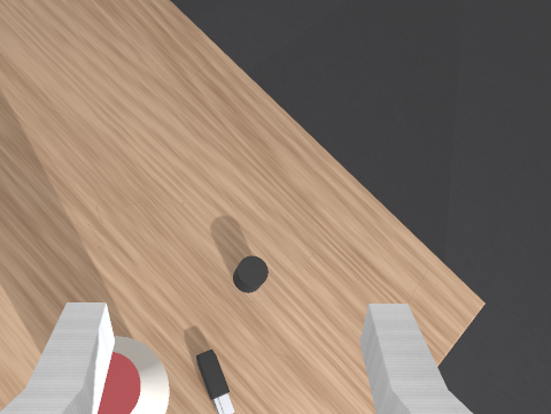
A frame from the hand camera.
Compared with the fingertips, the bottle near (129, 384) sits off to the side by 4.7 centimeters to the left.
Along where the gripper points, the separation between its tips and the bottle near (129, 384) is 4.8 centimeters.
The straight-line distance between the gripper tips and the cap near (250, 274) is 30.0 centimeters.
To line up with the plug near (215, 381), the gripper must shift left.
